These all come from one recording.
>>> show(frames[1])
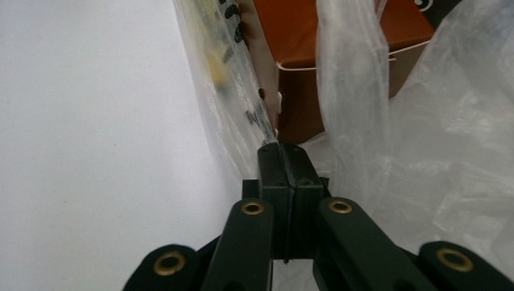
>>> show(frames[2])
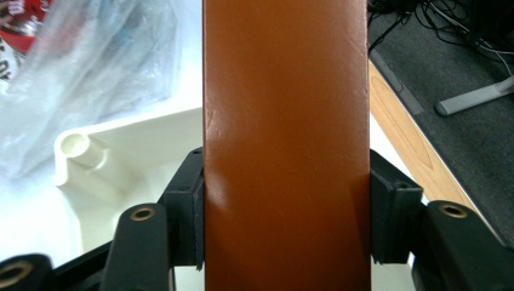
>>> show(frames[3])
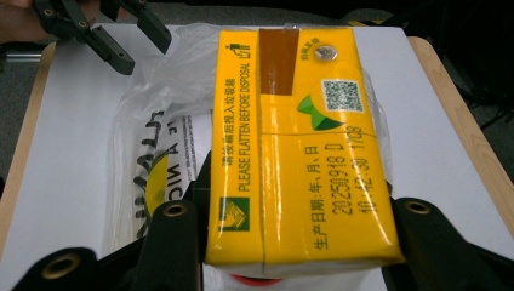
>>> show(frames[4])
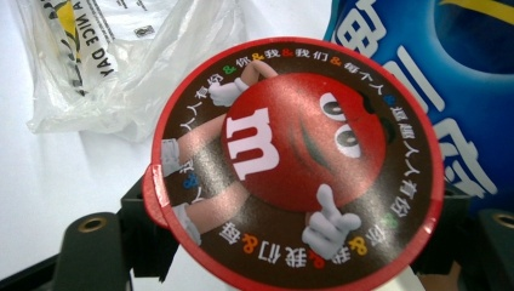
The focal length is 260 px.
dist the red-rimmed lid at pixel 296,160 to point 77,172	0.260 m
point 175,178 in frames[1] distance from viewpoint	0.116 m
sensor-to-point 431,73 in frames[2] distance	1.290 m
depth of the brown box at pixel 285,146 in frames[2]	0.076 m
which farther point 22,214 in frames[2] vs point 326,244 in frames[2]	point 22,214 in frames[2]
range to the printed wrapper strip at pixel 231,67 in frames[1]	0.125 m
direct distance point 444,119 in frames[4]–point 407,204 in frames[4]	0.092 m
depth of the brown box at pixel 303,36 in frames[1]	0.069 m
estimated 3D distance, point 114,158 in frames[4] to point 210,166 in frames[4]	0.238 m
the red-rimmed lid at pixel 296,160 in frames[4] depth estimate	0.051 m
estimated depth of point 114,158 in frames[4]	0.252 m
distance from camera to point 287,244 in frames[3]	0.065 m
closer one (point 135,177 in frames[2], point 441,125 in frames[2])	point 135,177 in frames[2]
